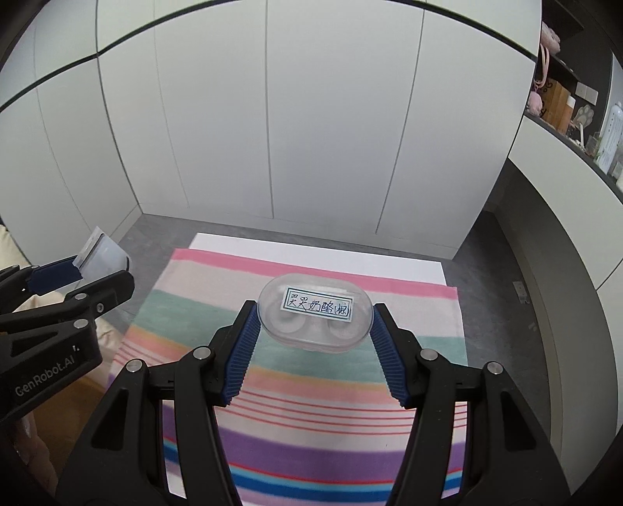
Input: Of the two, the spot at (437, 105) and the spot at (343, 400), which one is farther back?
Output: the spot at (437, 105)
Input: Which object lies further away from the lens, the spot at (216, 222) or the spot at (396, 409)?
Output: the spot at (216, 222)
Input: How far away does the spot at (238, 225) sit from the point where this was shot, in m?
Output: about 1.185 m
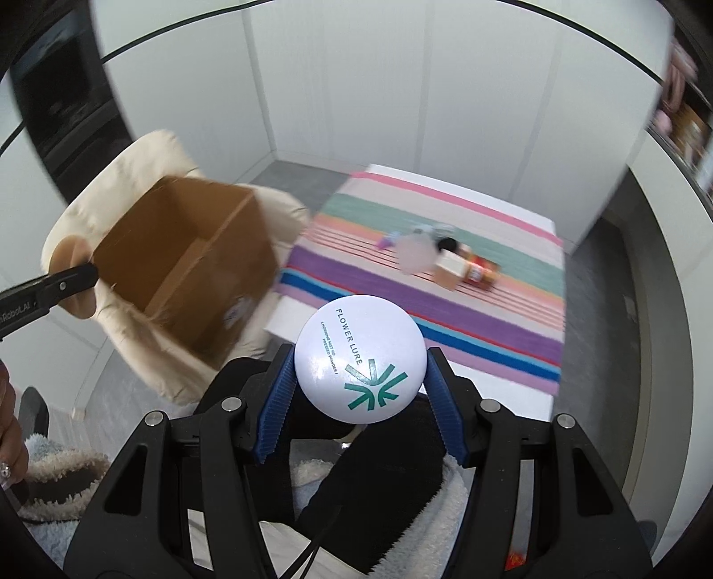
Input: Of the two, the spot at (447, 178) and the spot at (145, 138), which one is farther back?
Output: the spot at (447, 178)
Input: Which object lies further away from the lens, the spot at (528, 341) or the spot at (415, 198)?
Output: the spot at (415, 198)
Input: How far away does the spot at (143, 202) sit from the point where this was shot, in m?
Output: about 0.461 m
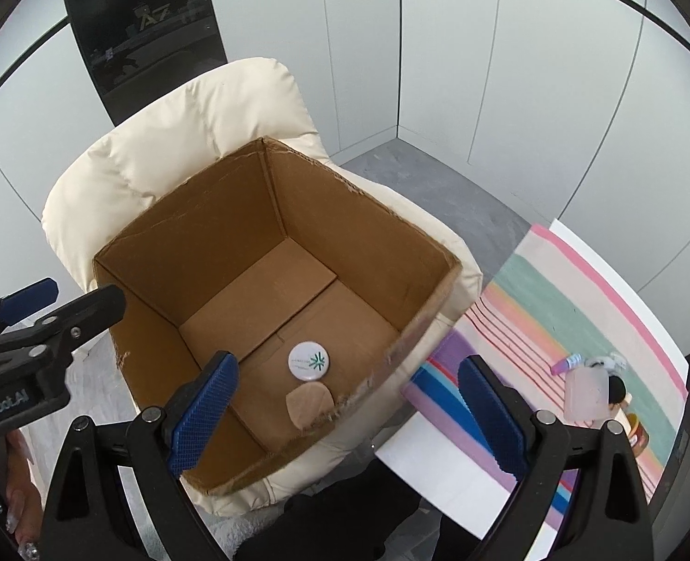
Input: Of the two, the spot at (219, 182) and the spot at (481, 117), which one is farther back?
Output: the spot at (481, 117)
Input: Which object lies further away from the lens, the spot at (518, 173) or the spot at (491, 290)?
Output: the spot at (518, 173)
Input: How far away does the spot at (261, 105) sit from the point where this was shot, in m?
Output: about 0.395 m
